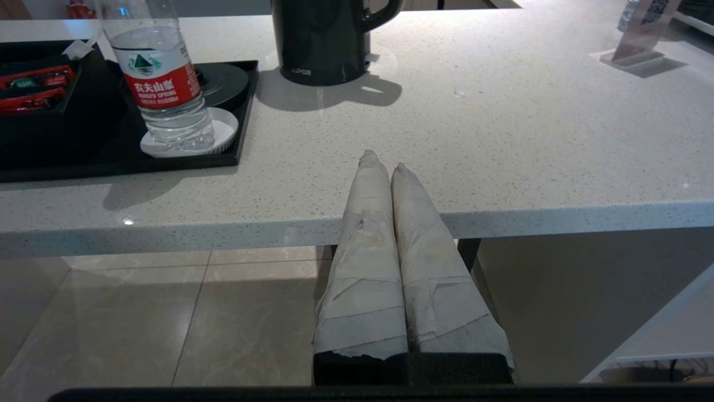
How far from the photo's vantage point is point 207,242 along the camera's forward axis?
1.094ft

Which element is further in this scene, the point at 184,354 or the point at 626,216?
the point at 184,354

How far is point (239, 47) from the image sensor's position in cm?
62.0

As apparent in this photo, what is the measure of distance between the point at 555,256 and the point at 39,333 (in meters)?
1.59

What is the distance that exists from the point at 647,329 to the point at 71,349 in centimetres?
154.3

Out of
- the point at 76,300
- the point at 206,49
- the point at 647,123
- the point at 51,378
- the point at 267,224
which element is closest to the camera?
the point at 267,224

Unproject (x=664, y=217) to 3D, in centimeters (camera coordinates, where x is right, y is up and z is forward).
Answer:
(30.1, -1.2, 35.1)

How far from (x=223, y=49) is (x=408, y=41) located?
32.0 cm

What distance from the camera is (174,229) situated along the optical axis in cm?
32.3

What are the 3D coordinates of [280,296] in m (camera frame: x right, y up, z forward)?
(-0.281, -0.330, 1.289)

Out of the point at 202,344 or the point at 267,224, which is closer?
the point at 267,224

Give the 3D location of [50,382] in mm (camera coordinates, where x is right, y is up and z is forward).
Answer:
(-946, -541, 1090)

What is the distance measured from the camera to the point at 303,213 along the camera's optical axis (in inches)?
12.94

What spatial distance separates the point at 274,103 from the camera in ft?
1.57

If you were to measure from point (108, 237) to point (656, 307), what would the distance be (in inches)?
28.10

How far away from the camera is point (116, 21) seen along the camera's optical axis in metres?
0.29

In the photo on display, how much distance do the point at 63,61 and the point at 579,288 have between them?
2.890 feet

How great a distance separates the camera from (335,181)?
0.36 m

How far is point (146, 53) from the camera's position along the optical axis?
1.015ft

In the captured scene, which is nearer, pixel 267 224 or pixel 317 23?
pixel 267 224

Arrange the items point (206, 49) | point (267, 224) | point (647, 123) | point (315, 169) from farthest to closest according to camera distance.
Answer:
1. point (206, 49)
2. point (647, 123)
3. point (315, 169)
4. point (267, 224)

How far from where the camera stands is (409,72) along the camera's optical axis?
539 mm

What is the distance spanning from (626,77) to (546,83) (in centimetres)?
12.3
